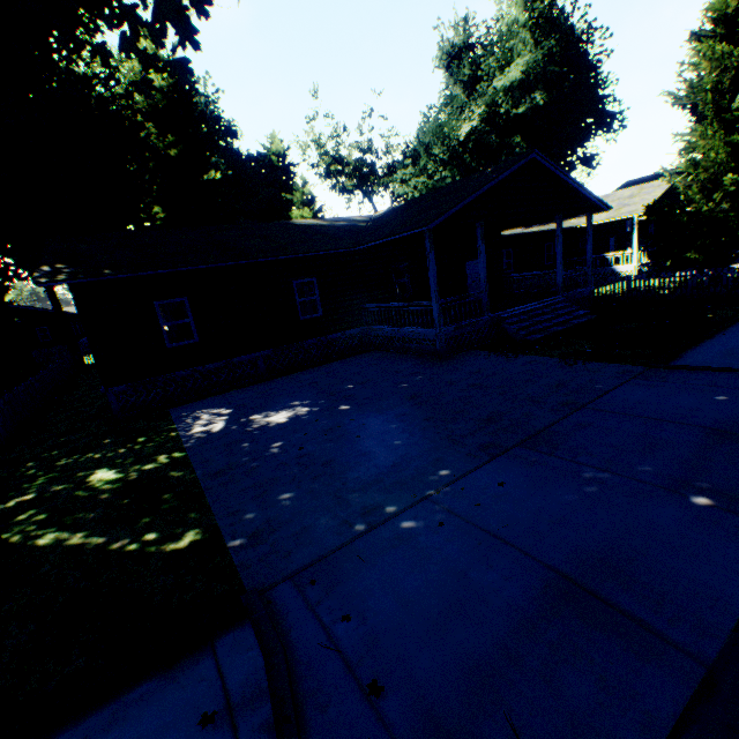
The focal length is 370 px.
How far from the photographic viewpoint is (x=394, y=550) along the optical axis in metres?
4.46

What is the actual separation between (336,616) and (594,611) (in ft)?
7.81

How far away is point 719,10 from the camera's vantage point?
1512 centimetres

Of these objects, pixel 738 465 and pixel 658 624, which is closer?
pixel 658 624

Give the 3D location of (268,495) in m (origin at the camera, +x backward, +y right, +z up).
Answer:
(-6.15, -1.68, -2.11)

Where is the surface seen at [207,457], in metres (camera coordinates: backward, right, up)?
(-8.06, -3.54, -1.93)

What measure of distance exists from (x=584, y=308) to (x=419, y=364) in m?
10.4

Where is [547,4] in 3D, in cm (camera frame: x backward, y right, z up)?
(-3225, 1557, 3190)

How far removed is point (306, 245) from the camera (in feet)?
48.0

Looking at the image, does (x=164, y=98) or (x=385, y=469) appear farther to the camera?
(x=164, y=98)

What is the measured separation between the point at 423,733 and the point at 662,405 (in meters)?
6.95

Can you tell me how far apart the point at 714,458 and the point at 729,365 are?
4.63 meters

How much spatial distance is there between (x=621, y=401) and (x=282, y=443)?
23.4ft

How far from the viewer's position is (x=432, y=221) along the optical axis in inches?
445

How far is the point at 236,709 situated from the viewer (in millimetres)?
2938

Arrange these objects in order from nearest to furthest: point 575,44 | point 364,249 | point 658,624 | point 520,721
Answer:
point 520,721 < point 658,624 < point 364,249 < point 575,44

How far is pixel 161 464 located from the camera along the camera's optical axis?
26.6 feet

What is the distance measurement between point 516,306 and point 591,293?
4.88 m

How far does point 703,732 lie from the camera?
2.42 metres

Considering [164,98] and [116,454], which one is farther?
[164,98]

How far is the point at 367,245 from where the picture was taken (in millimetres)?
14109

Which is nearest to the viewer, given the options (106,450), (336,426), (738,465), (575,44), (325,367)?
(738,465)

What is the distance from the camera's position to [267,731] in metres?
2.76
